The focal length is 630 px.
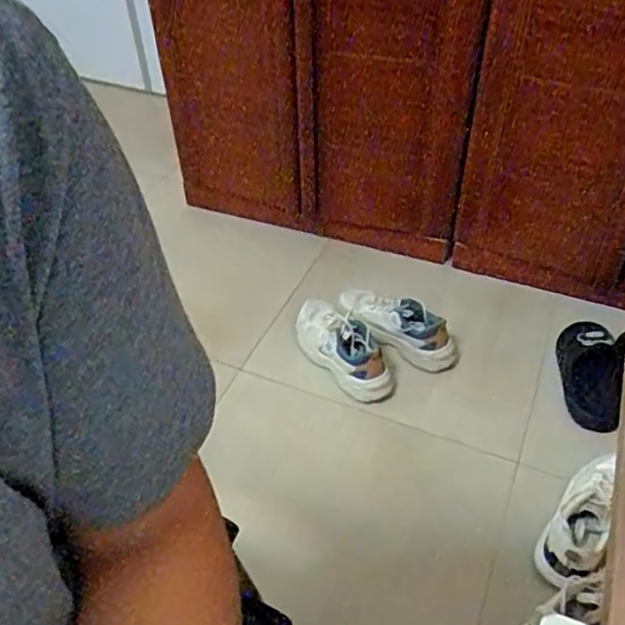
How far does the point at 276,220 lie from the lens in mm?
1559

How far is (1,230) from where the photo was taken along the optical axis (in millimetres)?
212

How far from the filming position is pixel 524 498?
45.04 inches

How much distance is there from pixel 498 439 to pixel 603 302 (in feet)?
1.593

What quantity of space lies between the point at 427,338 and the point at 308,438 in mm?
321

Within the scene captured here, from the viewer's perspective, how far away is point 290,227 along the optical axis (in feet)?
5.225

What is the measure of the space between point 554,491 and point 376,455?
0.333 metres

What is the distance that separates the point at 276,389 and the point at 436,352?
0.347 m

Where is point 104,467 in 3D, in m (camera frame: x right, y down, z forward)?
(-0.099, 0.074, 0.296)

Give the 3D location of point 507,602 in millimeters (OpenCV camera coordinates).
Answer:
(322, 478, 1031)

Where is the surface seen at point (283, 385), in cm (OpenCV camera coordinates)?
(-6.1, 15.5, 132.4)

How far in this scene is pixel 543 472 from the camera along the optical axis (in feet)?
3.837

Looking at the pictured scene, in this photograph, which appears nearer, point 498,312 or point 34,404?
point 34,404

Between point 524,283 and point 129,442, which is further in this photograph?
point 524,283

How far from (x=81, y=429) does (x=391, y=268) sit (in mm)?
1350

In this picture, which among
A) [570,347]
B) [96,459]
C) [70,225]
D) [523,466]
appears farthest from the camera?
[570,347]

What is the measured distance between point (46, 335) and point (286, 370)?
1.103 meters

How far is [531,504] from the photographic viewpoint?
113.2 centimetres

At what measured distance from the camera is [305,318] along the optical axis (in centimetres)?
138.7

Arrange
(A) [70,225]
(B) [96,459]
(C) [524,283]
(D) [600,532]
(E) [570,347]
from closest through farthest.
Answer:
1. (A) [70,225]
2. (B) [96,459]
3. (D) [600,532]
4. (E) [570,347]
5. (C) [524,283]

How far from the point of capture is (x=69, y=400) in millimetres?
265

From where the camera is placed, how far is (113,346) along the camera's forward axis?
10.79 inches

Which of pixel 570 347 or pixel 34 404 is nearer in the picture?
pixel 34 404
